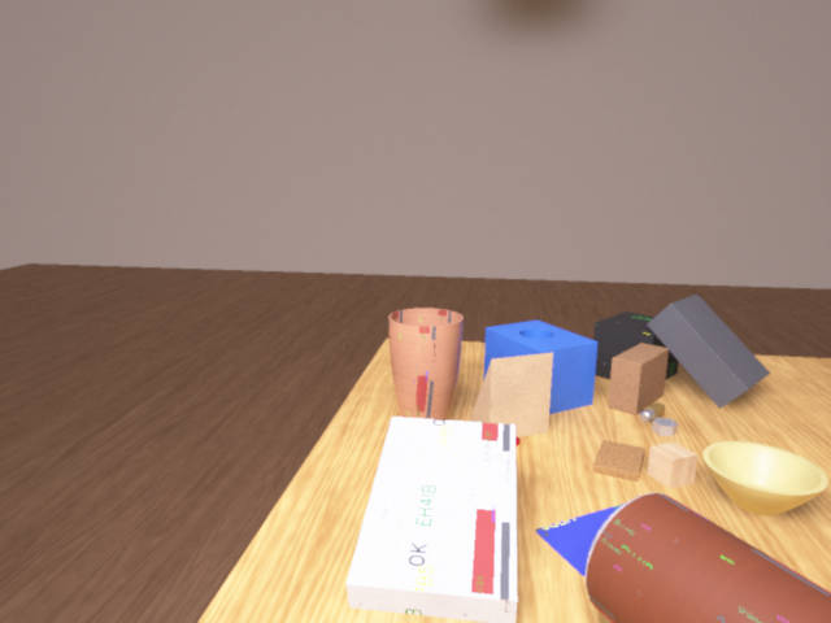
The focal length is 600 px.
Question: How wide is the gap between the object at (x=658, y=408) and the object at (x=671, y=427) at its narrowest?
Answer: roughly 6 mm

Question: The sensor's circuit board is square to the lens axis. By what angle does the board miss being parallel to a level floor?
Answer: roughly 76 deg

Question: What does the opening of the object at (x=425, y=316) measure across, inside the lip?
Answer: roughly 68 mm

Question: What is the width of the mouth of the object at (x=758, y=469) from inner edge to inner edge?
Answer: roughly 73 mm

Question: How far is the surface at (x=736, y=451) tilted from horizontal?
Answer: roughly 59 deg

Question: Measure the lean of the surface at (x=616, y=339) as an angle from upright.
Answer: roughly 0 deg

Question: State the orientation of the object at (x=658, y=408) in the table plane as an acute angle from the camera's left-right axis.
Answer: roughly 43 deg

